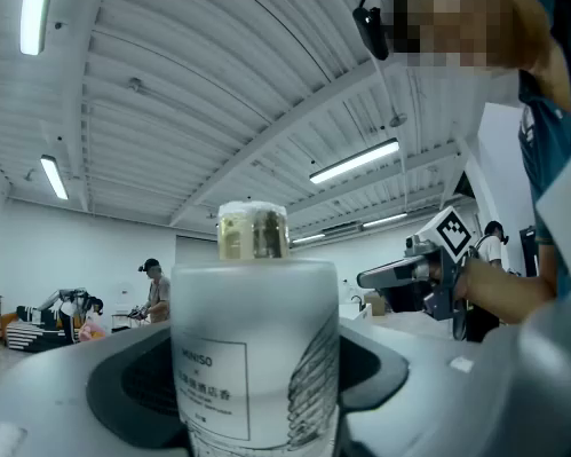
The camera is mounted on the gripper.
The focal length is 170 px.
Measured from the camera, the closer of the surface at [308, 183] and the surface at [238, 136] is the surface at [238, 136].
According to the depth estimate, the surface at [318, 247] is 6.96 metres from the camera.
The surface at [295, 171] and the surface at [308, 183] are 0.54 metres apart.
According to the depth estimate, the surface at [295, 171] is 2.83 metres from the camera.
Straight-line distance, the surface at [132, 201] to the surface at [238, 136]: 2.72 metres.
